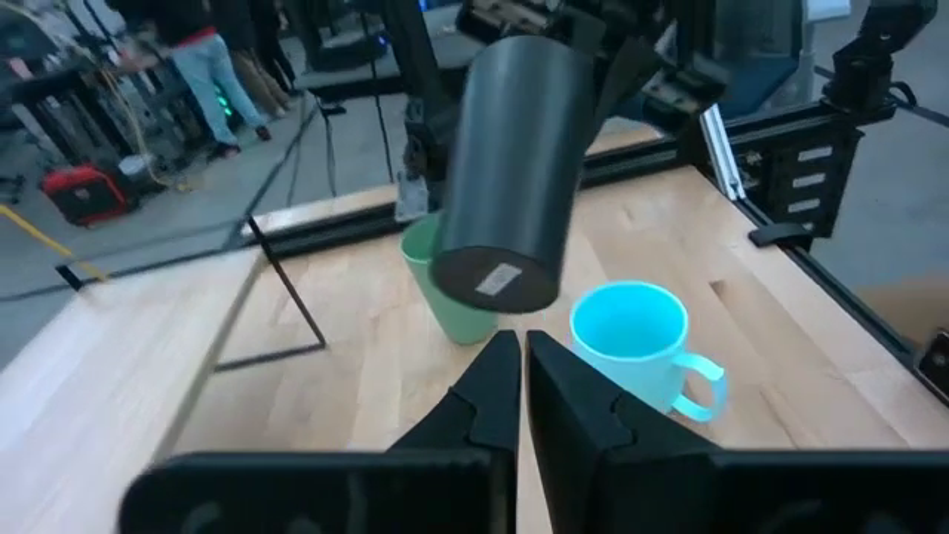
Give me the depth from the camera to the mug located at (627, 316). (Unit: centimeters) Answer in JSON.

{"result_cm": 40.1}

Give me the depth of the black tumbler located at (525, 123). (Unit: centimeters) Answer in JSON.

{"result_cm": 22.0}

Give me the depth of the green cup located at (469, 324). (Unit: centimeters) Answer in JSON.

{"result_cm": 48.8}

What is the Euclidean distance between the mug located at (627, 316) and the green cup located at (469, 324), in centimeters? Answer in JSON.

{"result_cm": 16.1}

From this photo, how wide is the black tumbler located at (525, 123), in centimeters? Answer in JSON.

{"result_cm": 6.0}

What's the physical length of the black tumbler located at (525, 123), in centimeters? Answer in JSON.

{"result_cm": 14.0}

